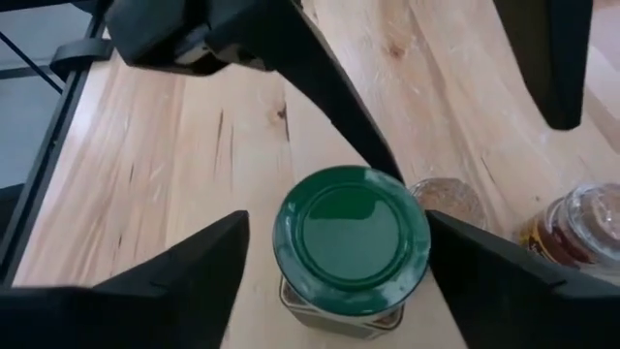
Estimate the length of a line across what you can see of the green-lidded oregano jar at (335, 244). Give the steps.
Actual size ≈ 4.4 cm
Edges: (273, 230), (428, 267)
Size in the image = √((428 - 273)² + (267 - 230)²) = 159 px
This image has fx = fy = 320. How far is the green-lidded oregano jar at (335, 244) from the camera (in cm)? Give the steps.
Distance from the camera = focal length × actual size / size in the image = 320 × 4.4 / 159 = 8.9 cm
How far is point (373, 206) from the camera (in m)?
0.093
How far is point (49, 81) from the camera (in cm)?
29.4
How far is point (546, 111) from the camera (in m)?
0.100
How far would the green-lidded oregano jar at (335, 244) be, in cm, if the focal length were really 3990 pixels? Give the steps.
Distance from the camera = focal length × actual size / size in the image = 3990 × 4.4 / 159 = 110.4 cm
